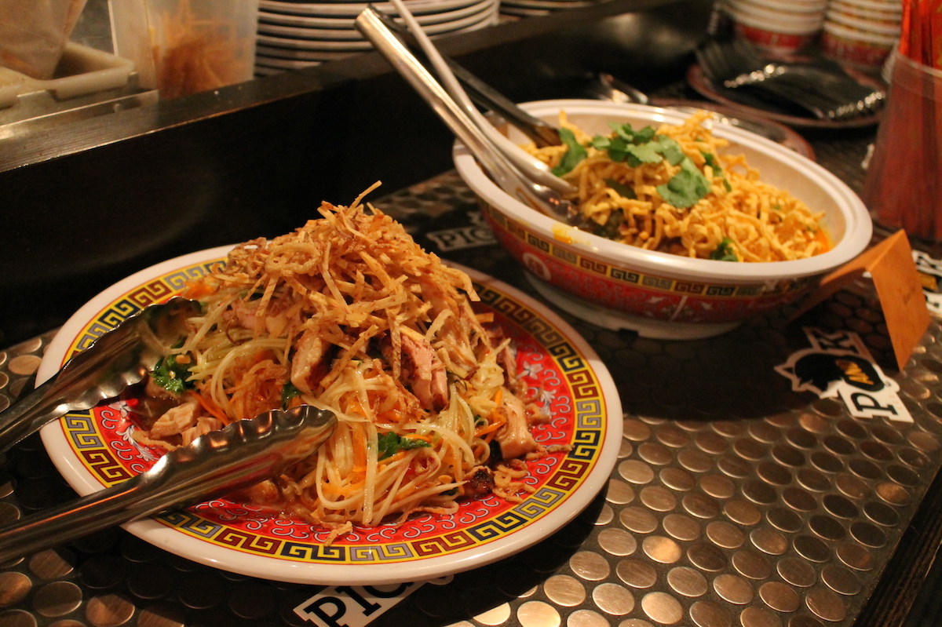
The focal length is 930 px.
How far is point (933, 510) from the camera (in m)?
0.564
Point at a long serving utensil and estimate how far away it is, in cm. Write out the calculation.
Position in the image: (487, 93)
Opposite edges: (376, 12), (560, 144)
Size in pixels = sqrt((560 - 376)^2 + (144 - 12)^2) = 226 px
Physical size: about 17.8 cm
Depth = focal length * physical size / size in pixels = 930 * 17.8 / 226 = 73.2 cm
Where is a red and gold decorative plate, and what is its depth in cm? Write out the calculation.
Position in the image: (363, 548)
Opposite edges: (47, 449), (612, 463)
Size in pixels = sqrt((612 - 47)^2 + (463 - 449)^2) = 565 px
Physical size: about 28.7 cm
Depth = focal length * physical size / size in pixels = 930 * 28.7 / 565 = 47.2 cm
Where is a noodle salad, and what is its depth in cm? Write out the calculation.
Position in the image: (354, 367)
Opposite edges: (184, 292), (546, 450)
Size in pixels = sqrt((546 - 184)^2 + (450 - 292)^2) = 395 px
Physical size: about 22.4 cm
Depth = focal length * physical size / size in pixels = 930 * 22.4 / 395 = 52.7 cm
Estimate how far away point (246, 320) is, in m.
0.541
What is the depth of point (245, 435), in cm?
46.5
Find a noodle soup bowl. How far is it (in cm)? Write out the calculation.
Position in the image: (665, 275)
Opposite edges: (493, 230), (860, 249)
Size in pixels = sqrt((860 - 493)^2 + (249 - 230)^2) = 367 px
Physical size: about 24.7 cm
Depth = focal length * physical size / size in pixels = 930 * 24.7 / 367 = 62.6 cm
